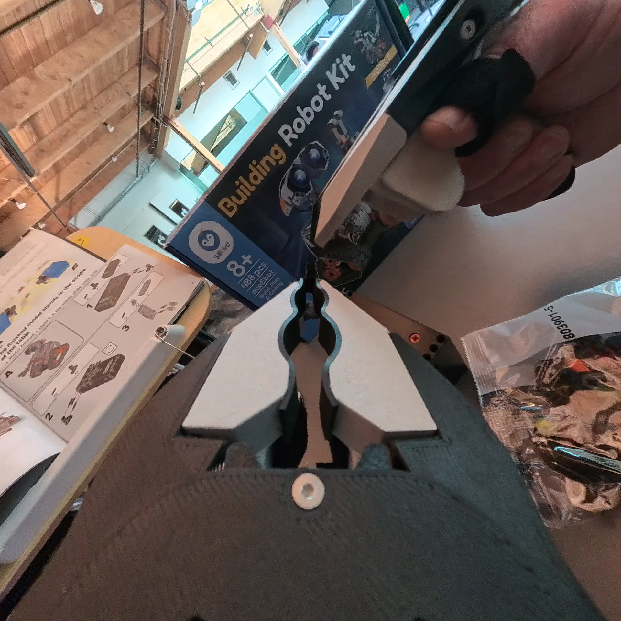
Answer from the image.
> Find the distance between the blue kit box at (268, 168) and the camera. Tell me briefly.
The range from the camera to the blue kit box at (268, 168) is 27.4 cm.
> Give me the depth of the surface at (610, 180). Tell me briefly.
From the viewpoint of this photo, the surface at (610, 180) is 21.4 cm away.
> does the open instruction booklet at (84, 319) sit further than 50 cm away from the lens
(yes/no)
No.
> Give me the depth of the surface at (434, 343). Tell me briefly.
In this image, the depth of the surface at (434, 343) is roughly 17.6 cm.
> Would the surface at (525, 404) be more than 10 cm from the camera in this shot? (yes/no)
Yes.
